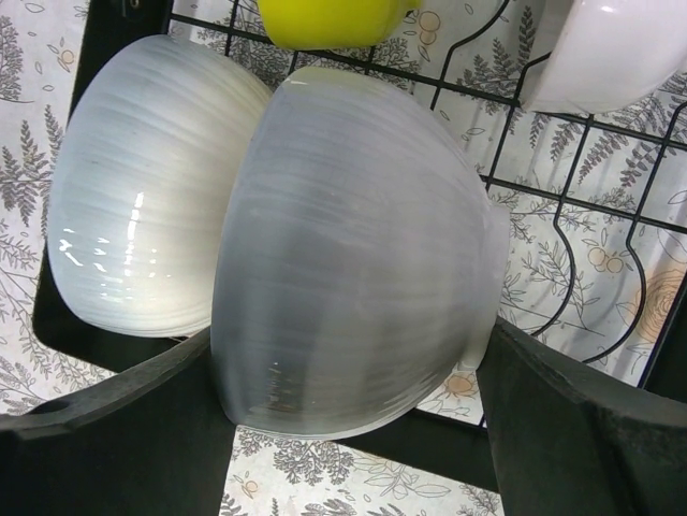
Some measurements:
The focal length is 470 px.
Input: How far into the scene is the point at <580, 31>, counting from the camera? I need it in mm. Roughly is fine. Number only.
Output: 136
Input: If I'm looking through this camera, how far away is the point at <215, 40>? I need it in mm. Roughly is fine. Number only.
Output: 254
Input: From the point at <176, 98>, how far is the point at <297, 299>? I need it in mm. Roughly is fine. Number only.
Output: 86
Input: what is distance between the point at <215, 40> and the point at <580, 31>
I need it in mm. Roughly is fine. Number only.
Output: 190
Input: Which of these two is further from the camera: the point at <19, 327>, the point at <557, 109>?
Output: point at <19, 327>
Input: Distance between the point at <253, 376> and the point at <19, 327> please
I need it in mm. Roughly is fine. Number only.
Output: 265
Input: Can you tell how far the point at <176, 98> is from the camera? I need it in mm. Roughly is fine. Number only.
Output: 147
